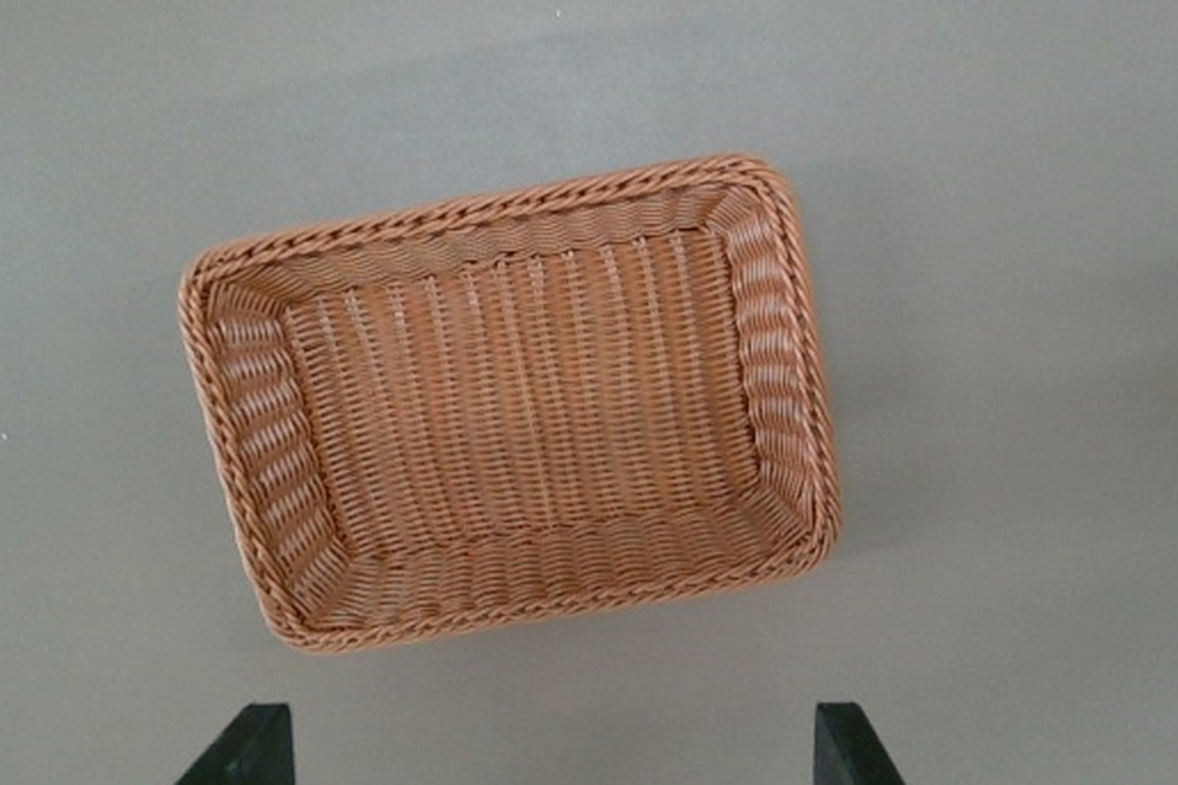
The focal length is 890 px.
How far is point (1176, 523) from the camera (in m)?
0.570
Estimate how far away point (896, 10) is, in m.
0.518
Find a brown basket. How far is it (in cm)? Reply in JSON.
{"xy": [530, 402], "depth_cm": 55.2}
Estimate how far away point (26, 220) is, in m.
0.533
